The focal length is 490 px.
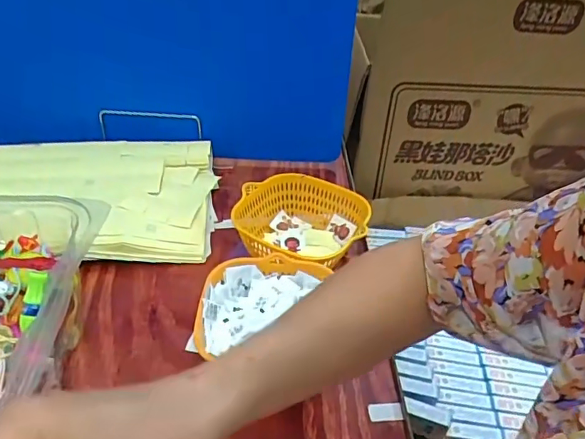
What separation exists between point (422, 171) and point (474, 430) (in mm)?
449

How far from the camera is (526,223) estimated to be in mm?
295

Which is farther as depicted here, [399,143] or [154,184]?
[399,143]

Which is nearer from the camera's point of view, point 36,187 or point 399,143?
point 36,187

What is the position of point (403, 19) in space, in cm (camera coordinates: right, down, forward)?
(16.3, -29.3, 72.1)

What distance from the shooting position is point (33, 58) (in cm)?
63.9

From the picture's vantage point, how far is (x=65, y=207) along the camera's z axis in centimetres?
46.7

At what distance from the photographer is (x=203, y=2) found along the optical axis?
1.432 ft

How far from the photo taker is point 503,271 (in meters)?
0.30

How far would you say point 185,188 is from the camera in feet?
2.22

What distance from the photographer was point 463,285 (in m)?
0.32

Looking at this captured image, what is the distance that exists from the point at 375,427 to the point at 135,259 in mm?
326

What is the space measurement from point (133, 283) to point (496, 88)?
2.102 feet

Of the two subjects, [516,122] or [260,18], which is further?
[516,122]

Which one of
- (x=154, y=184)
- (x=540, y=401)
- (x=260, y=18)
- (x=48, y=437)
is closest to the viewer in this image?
(x=48, y=437)

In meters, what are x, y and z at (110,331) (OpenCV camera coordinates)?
(-0.188, 0.115, 0.514)

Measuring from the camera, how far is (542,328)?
297 millimetres

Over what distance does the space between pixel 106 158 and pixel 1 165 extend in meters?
0.14

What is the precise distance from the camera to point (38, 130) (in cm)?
77.7

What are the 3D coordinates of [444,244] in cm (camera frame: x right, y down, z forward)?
(10.7, 1.7, 34.4)

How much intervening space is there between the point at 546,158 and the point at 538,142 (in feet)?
0.13

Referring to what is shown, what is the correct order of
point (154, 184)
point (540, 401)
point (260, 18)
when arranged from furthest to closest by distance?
point (154, 184) → point (260, 18) → point (540, 401)

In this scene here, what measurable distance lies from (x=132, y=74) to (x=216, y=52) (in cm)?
13.8
